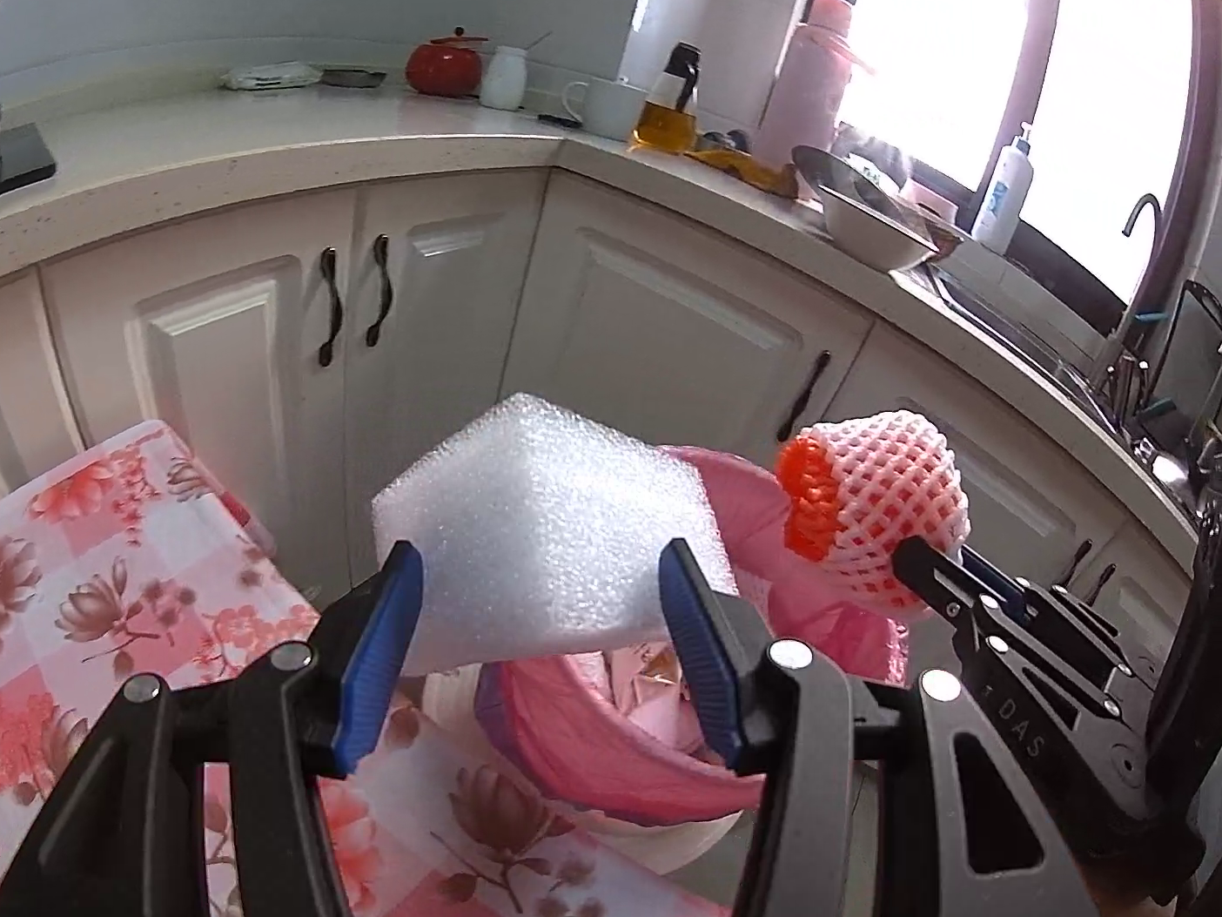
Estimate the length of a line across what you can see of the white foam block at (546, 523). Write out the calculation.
Real size ≈ 6.1 cm
Edges: (517, 394), (575, 652)
Size in the image = √((575 − 517)² + (652 − 394)²) = 264 px
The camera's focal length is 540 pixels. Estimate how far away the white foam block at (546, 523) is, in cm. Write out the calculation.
Depth = focal length × real size ÷ size in the image = 540 × 6.1 ÷ 264 = 12.5 cm
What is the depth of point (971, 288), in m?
0.79
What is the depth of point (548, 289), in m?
0.73
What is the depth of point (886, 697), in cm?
6.9
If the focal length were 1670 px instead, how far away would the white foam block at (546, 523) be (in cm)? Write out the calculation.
Depth = focal length × real size ÷ size in the image = 1670 × 6.1 ÷ 264 = 38.6 cm
